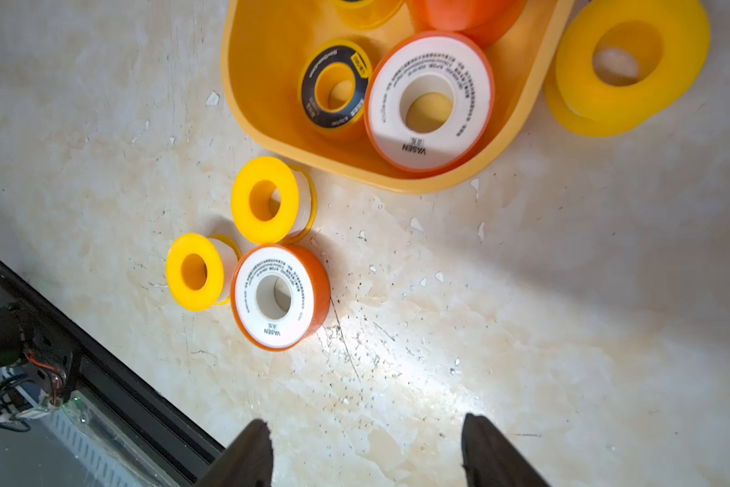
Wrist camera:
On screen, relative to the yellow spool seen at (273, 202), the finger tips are lower.
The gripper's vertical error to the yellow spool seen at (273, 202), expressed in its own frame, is 2 centimeters up.
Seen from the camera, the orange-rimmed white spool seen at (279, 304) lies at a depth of 23 centimeters.
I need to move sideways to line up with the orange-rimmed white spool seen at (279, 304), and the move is 7 centimeters left.
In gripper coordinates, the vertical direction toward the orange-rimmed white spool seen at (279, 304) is down.
